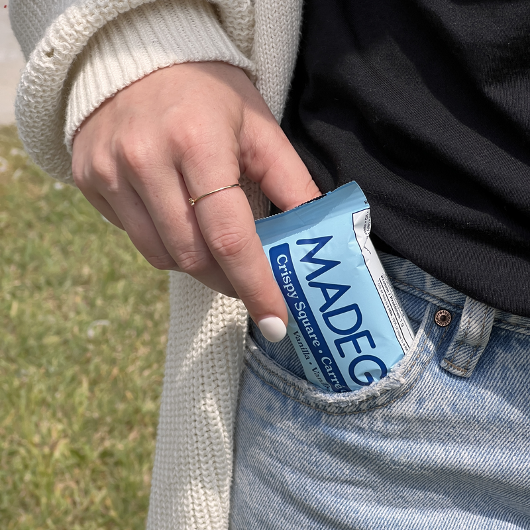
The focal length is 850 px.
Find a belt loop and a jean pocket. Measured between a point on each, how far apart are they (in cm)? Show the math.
Belt loop: pixel (469, 338), depth ≈ 32.5 cm
Jean pocket: pixel (362, 395), depth ≈ 33.6 cm
Gap across the image ≈ 4.6 cm
Depth gap = 33.6 - 32.5 = 1.1 cm
Total distance = sqrt(gap across the image^2 + depth gap^2) = sqrt(4.6^2 + 1.1^2) = 4.7 cm
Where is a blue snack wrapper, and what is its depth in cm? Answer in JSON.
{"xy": [335, 291], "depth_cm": 33.3}
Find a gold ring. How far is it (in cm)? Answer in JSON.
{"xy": [210, 193], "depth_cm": 31.3}
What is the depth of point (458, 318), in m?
0.330
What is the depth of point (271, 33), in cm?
35.4
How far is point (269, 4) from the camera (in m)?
0.350
